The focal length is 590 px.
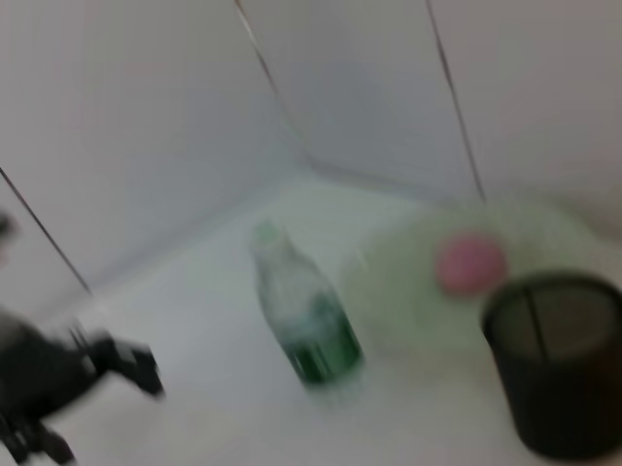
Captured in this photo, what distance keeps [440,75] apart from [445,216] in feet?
0.49

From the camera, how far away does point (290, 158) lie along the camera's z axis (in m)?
0.99

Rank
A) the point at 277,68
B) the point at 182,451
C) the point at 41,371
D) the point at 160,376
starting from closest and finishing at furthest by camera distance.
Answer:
the point at 41,371 → the point at 182,451 → the point at 160,376 → the point at 277,68

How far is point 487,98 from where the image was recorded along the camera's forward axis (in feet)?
1.89

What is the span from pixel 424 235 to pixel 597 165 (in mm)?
167

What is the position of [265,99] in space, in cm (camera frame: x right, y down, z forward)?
(-8.3, -21.5, 93.9)

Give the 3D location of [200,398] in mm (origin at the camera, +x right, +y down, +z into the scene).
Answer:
(-111, 155, 559)

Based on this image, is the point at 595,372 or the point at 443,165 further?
the point at 443,165

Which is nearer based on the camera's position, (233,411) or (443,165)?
(233,411)

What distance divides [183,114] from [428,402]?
0.60 metres

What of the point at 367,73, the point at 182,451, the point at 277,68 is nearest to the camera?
the point at 182,451

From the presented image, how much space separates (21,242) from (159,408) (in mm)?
394

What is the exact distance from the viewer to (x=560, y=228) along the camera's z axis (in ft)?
1.73

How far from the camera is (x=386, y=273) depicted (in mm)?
584

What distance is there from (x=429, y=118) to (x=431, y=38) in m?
0.10

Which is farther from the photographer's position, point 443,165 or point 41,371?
point 443,165

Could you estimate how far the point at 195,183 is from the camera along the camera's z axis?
0.93 meters

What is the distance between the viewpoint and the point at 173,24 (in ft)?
2.75

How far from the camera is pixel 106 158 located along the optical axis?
0.85 meters

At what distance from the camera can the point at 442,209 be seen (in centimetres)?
59.6

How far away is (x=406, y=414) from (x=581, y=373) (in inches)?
5.94

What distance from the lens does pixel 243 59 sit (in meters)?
0.90

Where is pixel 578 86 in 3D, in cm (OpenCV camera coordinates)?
(21.4, -12.1, 48.8)
